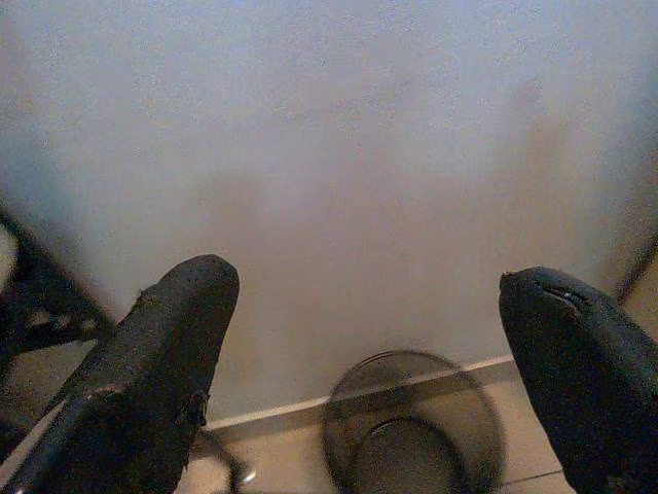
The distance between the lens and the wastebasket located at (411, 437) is 819 mm.
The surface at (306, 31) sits 347 mm from the camera.
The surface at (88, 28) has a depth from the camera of 318 mm.
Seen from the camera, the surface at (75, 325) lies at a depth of 474 mm.
